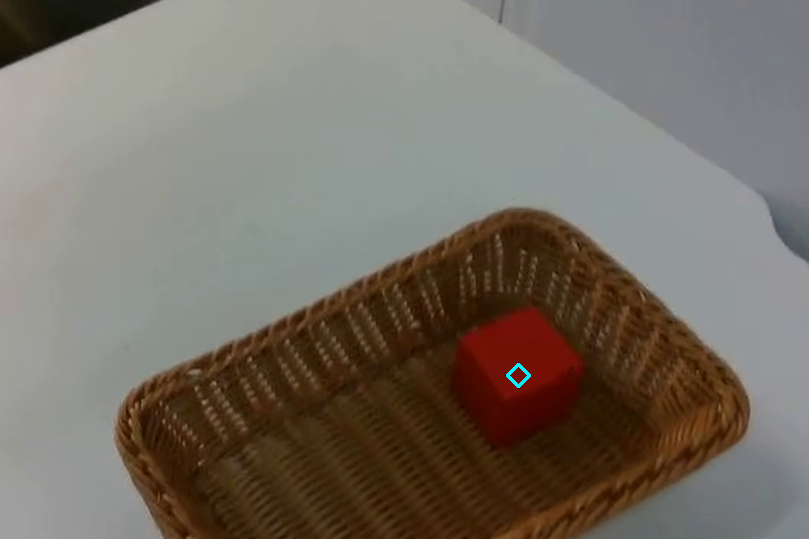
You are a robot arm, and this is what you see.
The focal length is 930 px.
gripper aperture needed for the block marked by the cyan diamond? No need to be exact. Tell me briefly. Just about 7 cm.
